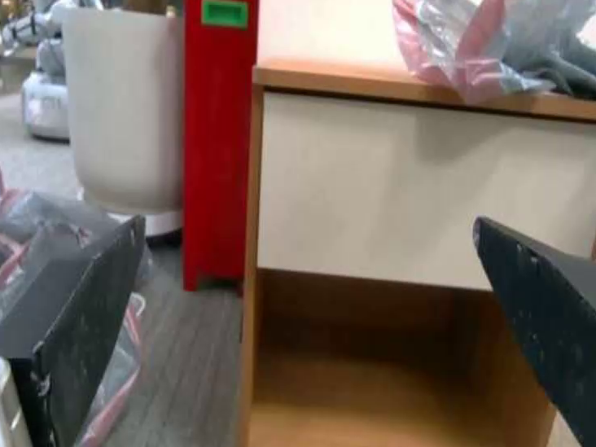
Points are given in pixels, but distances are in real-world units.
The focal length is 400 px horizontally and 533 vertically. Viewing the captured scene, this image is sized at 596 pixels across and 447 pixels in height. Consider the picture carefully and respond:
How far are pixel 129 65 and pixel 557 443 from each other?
1015 millimetres

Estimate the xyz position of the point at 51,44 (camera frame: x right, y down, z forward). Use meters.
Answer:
(-1.265, -0.691, 1.963)

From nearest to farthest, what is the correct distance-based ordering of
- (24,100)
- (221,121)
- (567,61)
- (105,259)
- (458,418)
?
1. (105,259)
2. (567,61)
3. (458,418)
4. (221,121)
5. (24,100)

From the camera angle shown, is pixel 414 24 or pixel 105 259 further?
pixel 414 24

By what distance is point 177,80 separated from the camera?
0.984 metres

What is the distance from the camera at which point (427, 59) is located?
40.1 cm

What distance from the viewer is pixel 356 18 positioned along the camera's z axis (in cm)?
69.7

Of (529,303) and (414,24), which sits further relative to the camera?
(414,24)

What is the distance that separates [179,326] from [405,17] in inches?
25.09

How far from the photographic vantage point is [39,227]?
0.688m

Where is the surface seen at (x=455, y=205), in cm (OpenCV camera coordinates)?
(16.2, -1.4, 42.5)

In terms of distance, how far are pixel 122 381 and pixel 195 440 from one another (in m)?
0.134

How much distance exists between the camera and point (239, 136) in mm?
883

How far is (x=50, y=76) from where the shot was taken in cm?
203.1

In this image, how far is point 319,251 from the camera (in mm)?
434

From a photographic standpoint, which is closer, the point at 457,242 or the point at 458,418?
the point at 457,242

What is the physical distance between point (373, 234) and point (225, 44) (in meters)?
0.552

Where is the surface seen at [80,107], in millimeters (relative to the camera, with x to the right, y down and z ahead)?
(-540, -217, 955)

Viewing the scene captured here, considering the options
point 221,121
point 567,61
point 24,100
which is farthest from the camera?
point 24,100

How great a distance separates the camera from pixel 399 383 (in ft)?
2.203

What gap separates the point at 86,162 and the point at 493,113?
36.76 inches

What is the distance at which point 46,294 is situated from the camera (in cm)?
8.1
